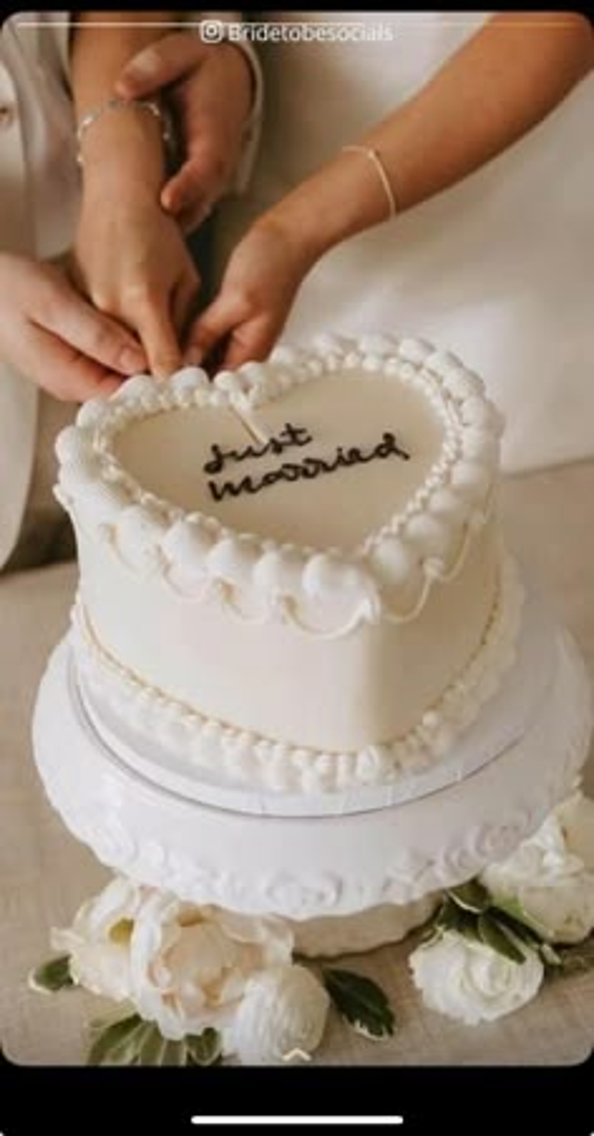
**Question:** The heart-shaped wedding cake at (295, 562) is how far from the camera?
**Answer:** 99 cm

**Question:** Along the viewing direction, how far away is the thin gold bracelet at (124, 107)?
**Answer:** 128 cm

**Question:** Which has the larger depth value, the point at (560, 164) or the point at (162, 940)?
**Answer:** the point at (560, 164)

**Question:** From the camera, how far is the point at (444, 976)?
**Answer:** 112 cm

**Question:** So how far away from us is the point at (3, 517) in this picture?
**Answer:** 140 cm

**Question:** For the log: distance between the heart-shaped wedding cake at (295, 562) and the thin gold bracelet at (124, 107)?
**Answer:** 42 cm

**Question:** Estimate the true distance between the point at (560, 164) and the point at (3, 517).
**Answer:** 44 cm

